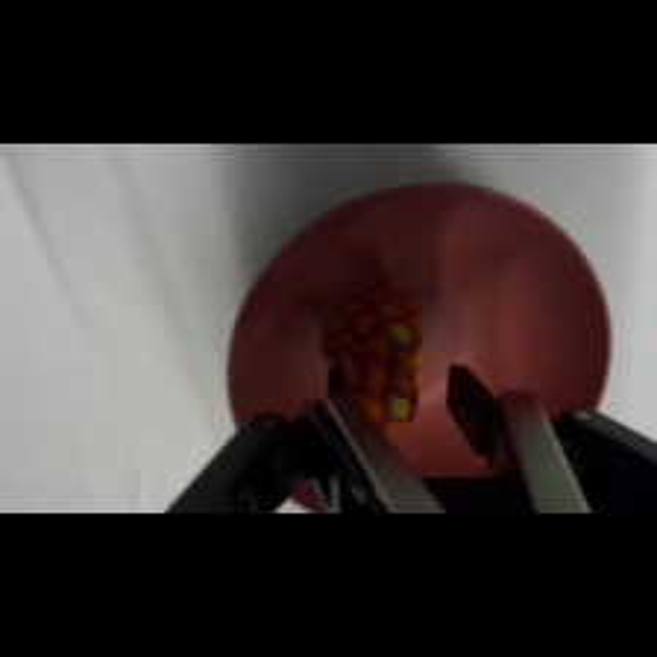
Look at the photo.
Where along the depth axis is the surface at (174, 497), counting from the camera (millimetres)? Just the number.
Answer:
249
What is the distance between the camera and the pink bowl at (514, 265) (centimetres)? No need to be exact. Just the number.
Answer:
17
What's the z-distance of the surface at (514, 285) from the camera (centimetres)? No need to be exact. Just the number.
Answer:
18
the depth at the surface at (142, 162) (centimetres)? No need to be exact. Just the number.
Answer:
18
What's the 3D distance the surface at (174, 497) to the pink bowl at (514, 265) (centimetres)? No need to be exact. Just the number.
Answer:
26
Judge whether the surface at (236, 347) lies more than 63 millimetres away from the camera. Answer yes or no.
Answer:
Yes.
